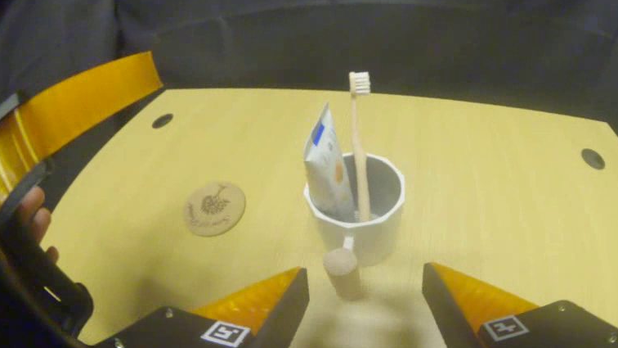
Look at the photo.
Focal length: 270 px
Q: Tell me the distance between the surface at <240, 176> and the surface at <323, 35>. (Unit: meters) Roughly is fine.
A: 0.36 meters.
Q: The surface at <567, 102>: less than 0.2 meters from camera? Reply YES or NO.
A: NO.
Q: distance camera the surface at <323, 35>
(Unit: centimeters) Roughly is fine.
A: 48 centimeters.
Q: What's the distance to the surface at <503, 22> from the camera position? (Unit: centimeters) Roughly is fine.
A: 30 centimeters.
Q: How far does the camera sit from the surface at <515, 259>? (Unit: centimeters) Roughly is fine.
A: 21 centimeters.
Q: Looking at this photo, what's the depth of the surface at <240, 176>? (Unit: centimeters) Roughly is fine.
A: 38 centimeters.
